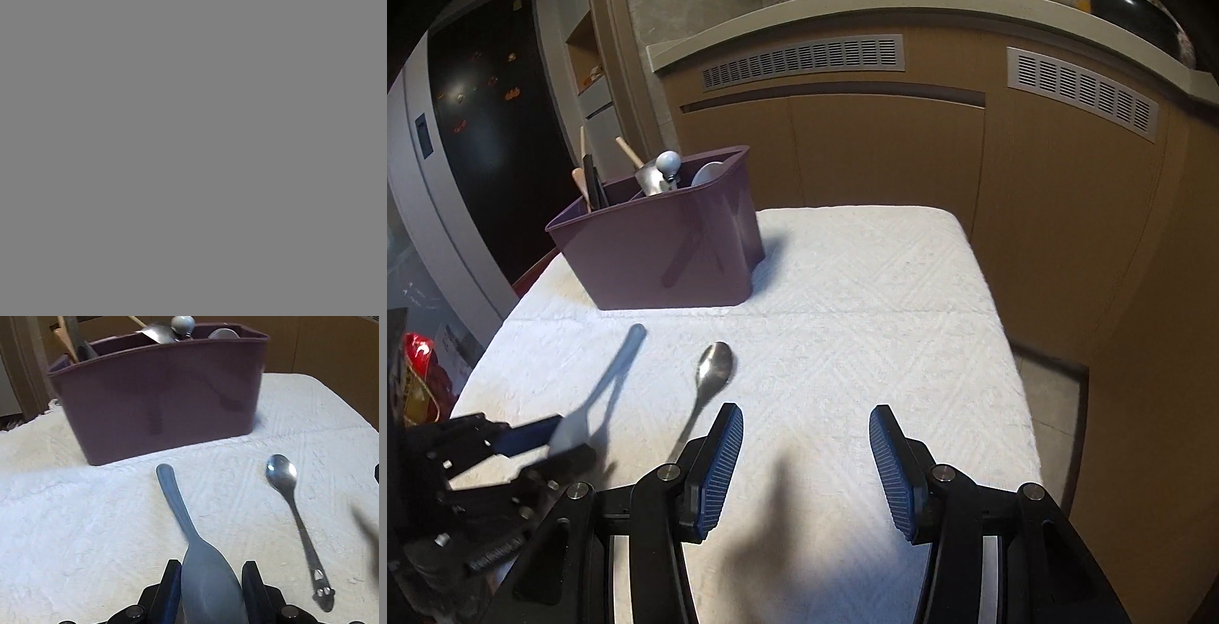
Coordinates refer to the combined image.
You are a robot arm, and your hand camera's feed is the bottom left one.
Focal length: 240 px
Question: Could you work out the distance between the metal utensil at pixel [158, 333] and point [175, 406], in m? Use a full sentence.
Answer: As the crow flies, the metal utensil at pixel [158, 333] to point [175, 406] is 0.083m.

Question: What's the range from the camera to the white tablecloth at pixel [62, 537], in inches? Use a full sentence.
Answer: Looking through the camera, the white tablecloth at pixel [62, 537] is about 6.6in away.

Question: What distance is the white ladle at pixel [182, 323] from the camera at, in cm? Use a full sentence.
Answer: Along the camera's viewing axis, the white ladle at pixel [182, 323] is 19.6cm out.

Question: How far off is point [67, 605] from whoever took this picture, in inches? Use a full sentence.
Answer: The z-distance from the camera to point [67, 605] is 5.0in.

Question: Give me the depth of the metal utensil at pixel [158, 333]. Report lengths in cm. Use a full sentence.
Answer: The metal utensil at pixel [158, 333] is at a depth of 20.5cm.

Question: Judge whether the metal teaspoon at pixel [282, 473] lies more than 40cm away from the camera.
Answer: no

